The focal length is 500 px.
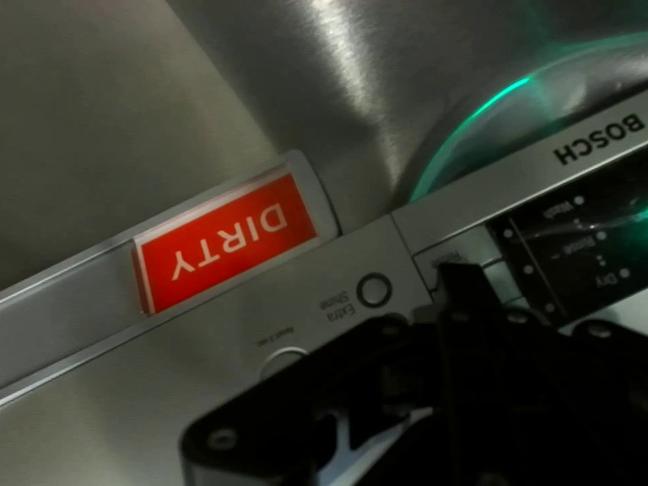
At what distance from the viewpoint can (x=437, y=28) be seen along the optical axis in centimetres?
24.2

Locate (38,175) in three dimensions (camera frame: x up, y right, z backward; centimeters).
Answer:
(3.5, -14.8, -27.5)

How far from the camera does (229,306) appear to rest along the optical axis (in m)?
0.197

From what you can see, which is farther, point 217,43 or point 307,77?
point 217,43

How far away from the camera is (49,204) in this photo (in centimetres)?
26.4

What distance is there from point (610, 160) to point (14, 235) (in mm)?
274

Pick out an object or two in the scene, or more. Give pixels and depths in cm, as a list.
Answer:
- dishwasher [391,250]: 18.5 cm

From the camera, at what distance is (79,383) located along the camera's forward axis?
0.676ft

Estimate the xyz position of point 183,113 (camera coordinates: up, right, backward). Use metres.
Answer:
(0.067, -0.072, -0.265)

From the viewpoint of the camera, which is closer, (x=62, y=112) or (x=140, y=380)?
(x=140, y=380)

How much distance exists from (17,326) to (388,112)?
0.190 meters

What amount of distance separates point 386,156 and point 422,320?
0.082 metres

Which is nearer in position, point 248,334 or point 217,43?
point 248,334

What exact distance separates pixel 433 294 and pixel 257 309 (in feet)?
0.222

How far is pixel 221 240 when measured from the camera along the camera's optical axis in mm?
219

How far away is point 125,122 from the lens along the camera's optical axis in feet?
0.897

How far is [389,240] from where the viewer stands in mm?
186

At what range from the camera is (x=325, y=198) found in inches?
8.31
